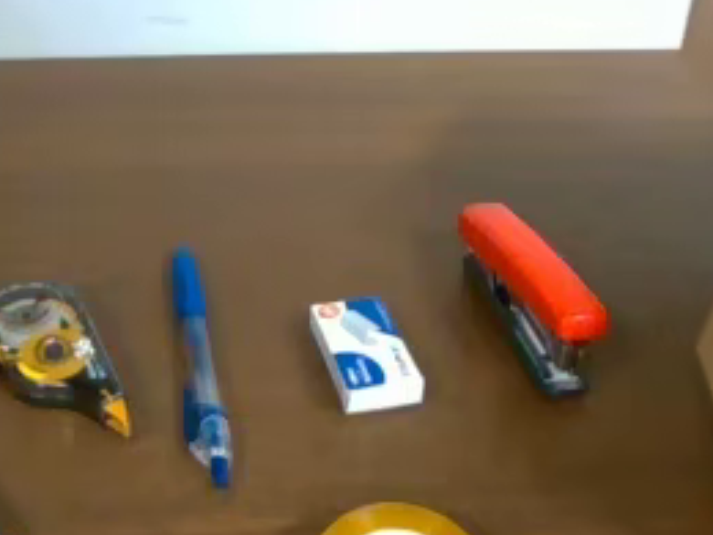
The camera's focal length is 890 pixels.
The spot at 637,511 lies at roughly 12.2 inches from the camera.
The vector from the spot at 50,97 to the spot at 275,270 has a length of 9.0 inches.
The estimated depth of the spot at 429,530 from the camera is 10.8 inches.
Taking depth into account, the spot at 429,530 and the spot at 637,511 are 3.3 inches apart.
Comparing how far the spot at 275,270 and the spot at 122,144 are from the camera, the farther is the spot at 122,144.
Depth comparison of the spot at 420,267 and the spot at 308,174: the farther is the spot at 308,174.
